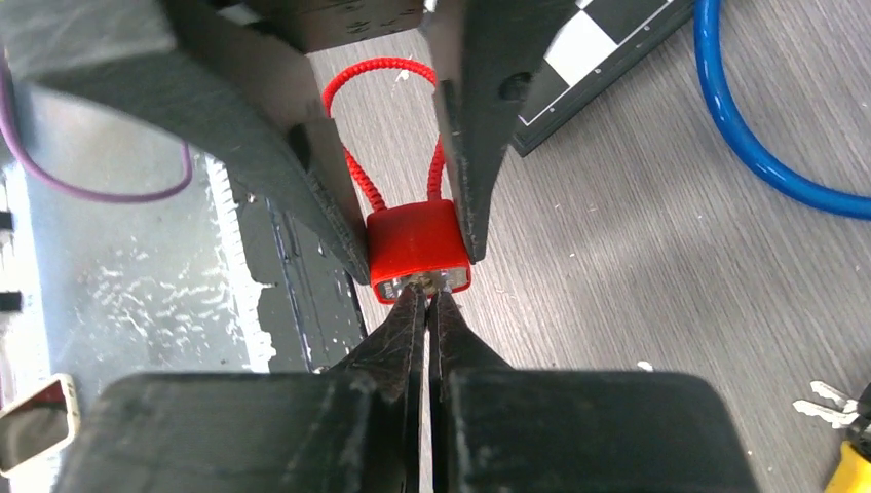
Is 'go right' good advice for getting the gripper to the metal key near (839, 416), judging by the camera view?
A. no
B. yes
=> B. yes
To swap the metal key near (839, 416) and the red lock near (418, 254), which way should someone at the camera slide the metal key near (839, 416), left or right?
A. right
B. left
=> B. left
Which direction should the metal key near (839, 416) be pushed, away from the camera or toward the camera, so it ends up the same distance from the lens as the red lock?
A. away from the camera
B. toward the camera
=> B. toward the camera
